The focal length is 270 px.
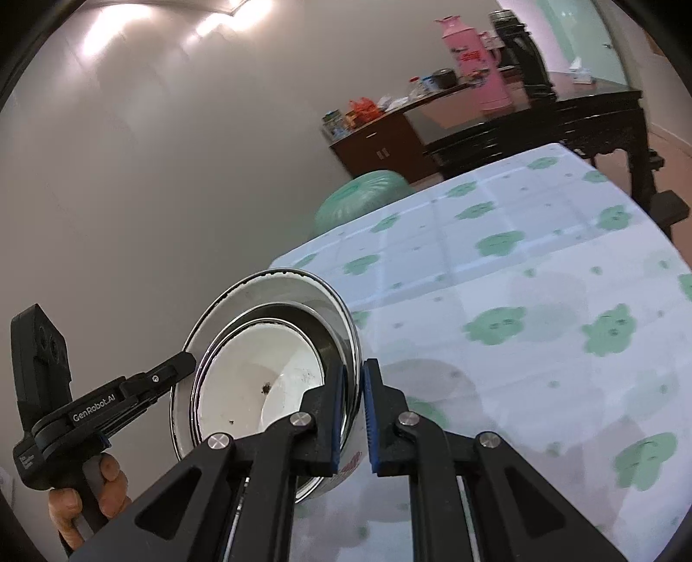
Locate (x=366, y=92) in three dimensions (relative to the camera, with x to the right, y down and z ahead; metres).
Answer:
(0.181, -2.096, 2.113)

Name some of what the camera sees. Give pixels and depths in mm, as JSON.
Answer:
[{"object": "white bowl", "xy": [260, 381], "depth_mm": 178}]

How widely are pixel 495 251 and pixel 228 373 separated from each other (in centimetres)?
32.0

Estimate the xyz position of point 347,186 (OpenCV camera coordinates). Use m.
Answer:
(-0.005, -0.602, 1.346)

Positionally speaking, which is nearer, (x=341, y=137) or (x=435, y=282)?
(x=435, y=282)

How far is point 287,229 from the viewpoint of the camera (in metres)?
1.338

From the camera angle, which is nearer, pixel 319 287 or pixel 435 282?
pixel 319 287

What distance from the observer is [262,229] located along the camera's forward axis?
1159 mm

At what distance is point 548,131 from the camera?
0.496m

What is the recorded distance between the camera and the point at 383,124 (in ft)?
6.850

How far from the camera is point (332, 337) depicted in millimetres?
146

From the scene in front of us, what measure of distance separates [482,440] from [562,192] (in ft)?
1.312

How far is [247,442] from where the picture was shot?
2.84 inches

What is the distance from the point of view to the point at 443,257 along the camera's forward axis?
0.349 m

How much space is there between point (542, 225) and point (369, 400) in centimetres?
32.7

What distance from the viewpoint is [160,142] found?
2.380 ft

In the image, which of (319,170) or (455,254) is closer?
(455,254)

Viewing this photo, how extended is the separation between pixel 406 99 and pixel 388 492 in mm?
2888
